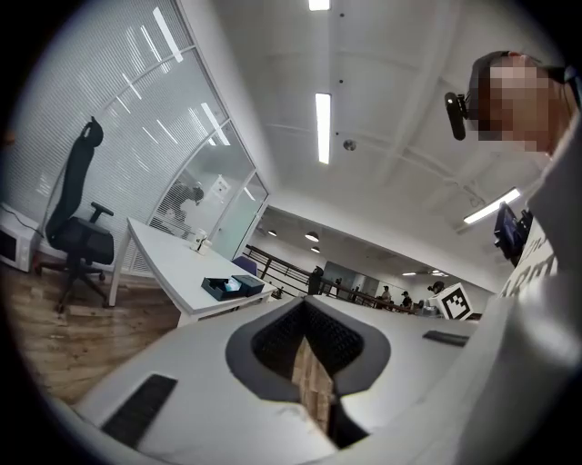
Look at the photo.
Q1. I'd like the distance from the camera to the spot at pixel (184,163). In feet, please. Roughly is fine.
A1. In camera coordinates, the spot at pixel (184,163) has a depth of 4 ft.

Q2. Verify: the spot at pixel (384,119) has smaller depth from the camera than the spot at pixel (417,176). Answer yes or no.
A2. yes

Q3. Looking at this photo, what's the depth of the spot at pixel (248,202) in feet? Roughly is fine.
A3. The camera depth at the spot at pixel (248,202) is 9 ft.

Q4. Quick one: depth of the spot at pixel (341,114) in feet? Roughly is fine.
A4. The camera depth at the spot at pixel (341,114) is 7 ft.

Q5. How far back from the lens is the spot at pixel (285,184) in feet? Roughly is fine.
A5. The spot at pixel (285,184) is at a depth of 12 ft.

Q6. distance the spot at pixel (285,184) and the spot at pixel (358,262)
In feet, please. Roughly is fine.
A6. Straight-line distance, the spot at pixel (285,184) to the spot at pixel (358,262): 13 ft.

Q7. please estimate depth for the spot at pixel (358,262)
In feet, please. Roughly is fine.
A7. Looking through the camera, the spot at pixel (358,262) is about 17 ft away.

